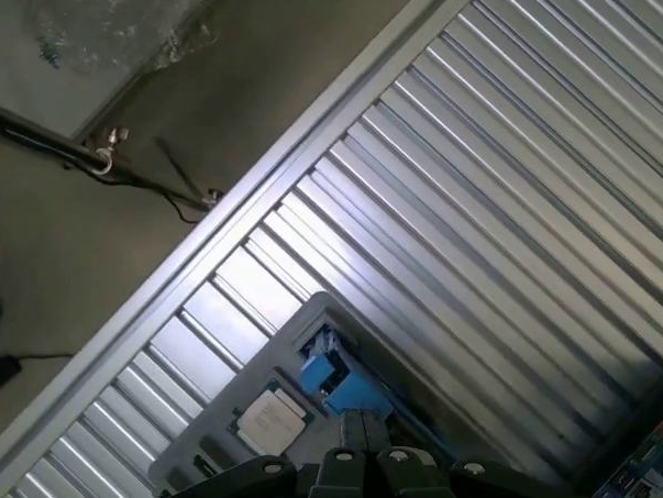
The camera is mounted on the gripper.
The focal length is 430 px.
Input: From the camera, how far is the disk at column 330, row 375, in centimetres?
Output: The depth is 19 centimetres.
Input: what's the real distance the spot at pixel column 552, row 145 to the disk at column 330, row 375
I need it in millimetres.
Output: roughly 288 millimetres
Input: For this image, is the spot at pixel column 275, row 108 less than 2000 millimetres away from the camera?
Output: Yes.
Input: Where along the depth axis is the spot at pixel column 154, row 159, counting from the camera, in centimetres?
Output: I'd estimate 121 centimetres.
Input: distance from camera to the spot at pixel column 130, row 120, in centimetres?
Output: Maybe 122 centimetres.
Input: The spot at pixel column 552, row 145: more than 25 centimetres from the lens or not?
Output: Yes.
